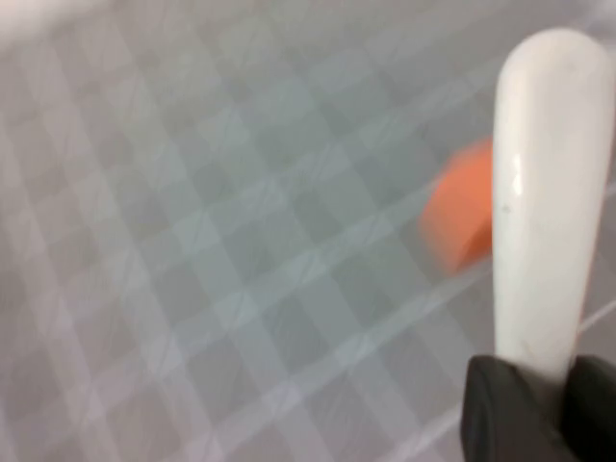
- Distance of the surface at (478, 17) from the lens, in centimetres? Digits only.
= 38.7
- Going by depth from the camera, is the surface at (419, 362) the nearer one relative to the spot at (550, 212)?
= nope
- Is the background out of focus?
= Yes, it's blurry.
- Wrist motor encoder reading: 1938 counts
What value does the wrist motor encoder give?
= 1938 counts
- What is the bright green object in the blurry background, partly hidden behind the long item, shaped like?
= The object partly hidden there is orange, not green, and looks like a small blocky shape.
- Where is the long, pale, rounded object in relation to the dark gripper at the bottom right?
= Its lower end is held between the dark gripper's fingers.
